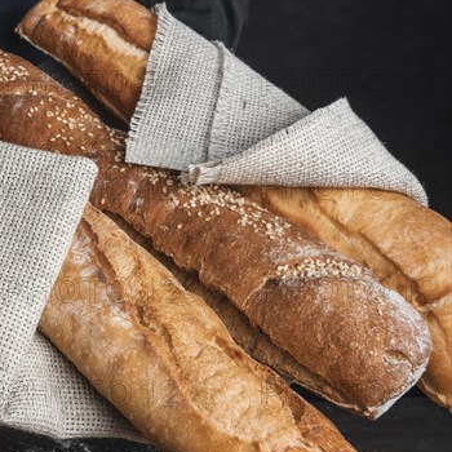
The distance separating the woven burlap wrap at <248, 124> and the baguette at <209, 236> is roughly 11 centimetres.
